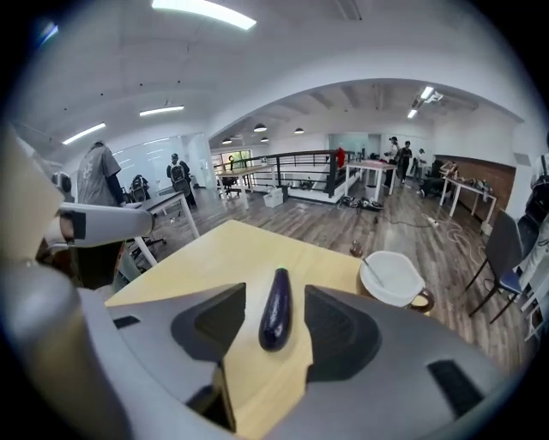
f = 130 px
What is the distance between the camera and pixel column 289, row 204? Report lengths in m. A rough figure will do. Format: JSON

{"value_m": 2.7}

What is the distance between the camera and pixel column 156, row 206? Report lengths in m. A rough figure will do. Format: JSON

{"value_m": 1.0}

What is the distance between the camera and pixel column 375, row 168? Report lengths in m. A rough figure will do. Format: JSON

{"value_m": 2.0}

